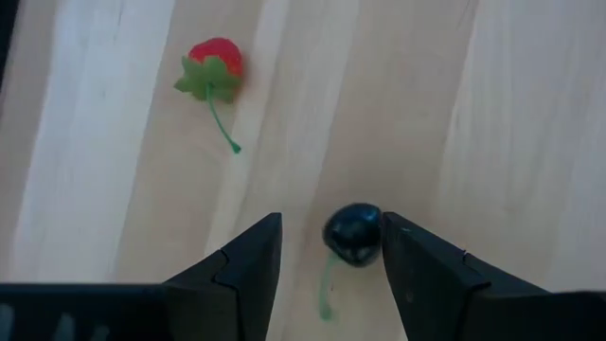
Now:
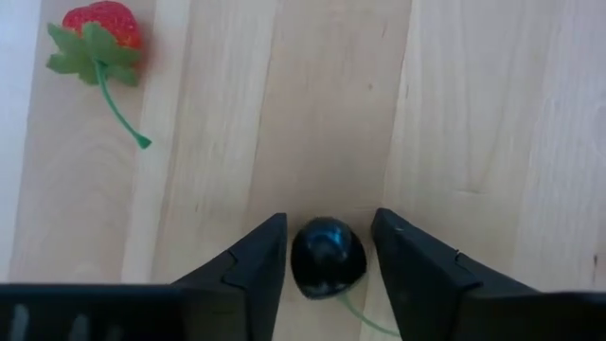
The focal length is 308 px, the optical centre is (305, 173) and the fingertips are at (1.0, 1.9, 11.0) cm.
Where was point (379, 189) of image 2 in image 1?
[426, 204]
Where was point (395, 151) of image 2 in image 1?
[444, 171]
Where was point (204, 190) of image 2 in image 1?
[278, 191]
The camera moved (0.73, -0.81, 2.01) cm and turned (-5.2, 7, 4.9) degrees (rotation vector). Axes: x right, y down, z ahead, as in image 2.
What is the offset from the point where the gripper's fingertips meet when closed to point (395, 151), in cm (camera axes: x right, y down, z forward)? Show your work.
Match in image 1: (444, 171)
Lens distortion: small
Without the rotation = (444, 171) rotated by (5.2, -7, -4.9) degrees = (400, 134)
Disparity in y = 134 - 151 = -17 px
Pixels from centre = 134 - 173 = -39 px
Depth = (focal length * move down - pixels from centre * move ahead) / disparity = (308 * (-0.81) - (-39) * 2.01) / (-17) = (-249.48 - (-78.39)) / (-17) = -171.09 / (-17) = 10.1 cm
Right of the camera = (x - centre x) * depth / focal length = (395 - 305) * 10.1 / 308 = 3.0 cm
Down from the camera = (y - centre y) * depth / focal length = (151 - 173) * 10.1 / 308 = -0.7 cm
Offset = (right, down, depth) - fingertips = (3.0, -0.7, 10.1) - (1.0, 1.9, 11.0) = (2.0, -2.6, -0.9) cm
Would the fingertips close on that exact spot? no
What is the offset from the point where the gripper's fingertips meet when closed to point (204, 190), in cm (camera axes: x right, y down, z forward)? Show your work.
Match in image 1: (278, 191)
Lens distortion: small
Without the rotation = (278, 191) rotated by (5.2, -7, -4.9) degrees = (240, 167)
Disparity in x = 240 - 204 = 36 px
Pixels from centre = 240 - 305 = -65 px
Depth = (focal length * move right - pixels from centre * move ahead) / disparity = (308 * 0.73 - (-65) * 2.01) / 36 = (224.84 - (-130.65)) / 36 = 355.49 / 36 = 9.9 cm
Right of the camera = (x - centre x) * depth / focal length = (204 - 305) * 9.9 / 308 = -3.2 cm
Down from the camera = (y - centre y) * depth / focal length = (190 - 173) * 9.9 / 308 = 0.5 cm
Offset = (right, down, depth) - fingertips = (-3.2, 0.5, 9.9) - (1.0, 1.9, 11.0) = (-4.2, -1.4, -1.1) cm
Would the fingertips close on that exact spot? maybe
